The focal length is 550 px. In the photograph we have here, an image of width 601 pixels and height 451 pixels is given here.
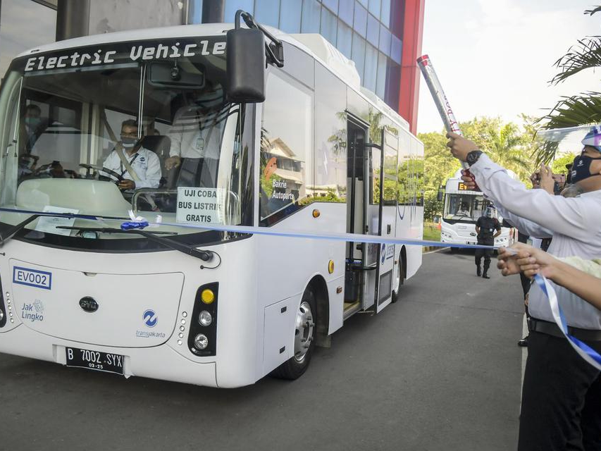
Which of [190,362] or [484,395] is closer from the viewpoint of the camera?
[190,362]

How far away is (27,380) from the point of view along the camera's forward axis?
4.77m

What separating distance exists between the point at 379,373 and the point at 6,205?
3.86 metres

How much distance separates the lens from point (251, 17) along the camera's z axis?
12.5 ft

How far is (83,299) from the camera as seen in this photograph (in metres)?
4.05

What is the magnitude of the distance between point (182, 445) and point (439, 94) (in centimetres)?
284

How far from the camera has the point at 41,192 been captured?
429cm

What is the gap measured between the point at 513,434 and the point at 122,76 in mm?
4183

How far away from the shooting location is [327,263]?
5.69 meters

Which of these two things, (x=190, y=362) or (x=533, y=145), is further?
(x=533, y=145)

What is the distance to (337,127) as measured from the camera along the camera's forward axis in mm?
6020

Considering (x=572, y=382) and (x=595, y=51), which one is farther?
(x=595, y=51)

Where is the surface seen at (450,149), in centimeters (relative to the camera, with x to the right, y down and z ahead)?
(79, -40, 288)

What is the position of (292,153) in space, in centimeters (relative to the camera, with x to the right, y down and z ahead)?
(-7, -64, 487)

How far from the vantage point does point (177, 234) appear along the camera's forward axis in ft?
12.8

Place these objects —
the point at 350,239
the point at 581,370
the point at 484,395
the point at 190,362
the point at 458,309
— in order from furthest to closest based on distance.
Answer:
1. the point at 458,309
2. the point at 484,395
3. the point at 190,362
4. the point at 350,239
5. the point at 581,370

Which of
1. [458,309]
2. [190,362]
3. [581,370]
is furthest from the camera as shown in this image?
[458,309]

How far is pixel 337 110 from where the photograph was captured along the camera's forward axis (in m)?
6.04

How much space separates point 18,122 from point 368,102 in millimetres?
4423

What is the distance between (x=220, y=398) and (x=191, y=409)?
1.07ft

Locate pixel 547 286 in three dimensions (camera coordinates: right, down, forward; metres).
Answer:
(0.95, 0.23, 2.11)

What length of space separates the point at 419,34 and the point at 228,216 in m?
28.3

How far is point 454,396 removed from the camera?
5161mm
